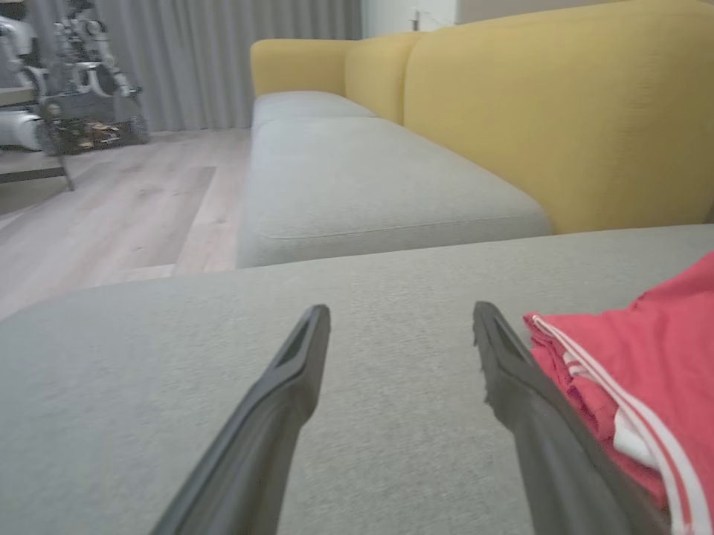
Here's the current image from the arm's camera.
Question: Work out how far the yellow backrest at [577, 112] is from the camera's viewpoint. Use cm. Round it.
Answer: ~61 cm.

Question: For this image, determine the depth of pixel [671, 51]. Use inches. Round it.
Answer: ~19 in.

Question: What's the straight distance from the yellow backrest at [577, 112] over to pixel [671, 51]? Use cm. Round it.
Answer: ~15 cm.

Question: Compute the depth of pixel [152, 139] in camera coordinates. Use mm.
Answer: ~3042 mm.

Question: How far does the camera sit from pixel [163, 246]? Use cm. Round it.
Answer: ~132 cm.

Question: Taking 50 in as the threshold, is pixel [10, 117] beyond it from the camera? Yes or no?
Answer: Yes.

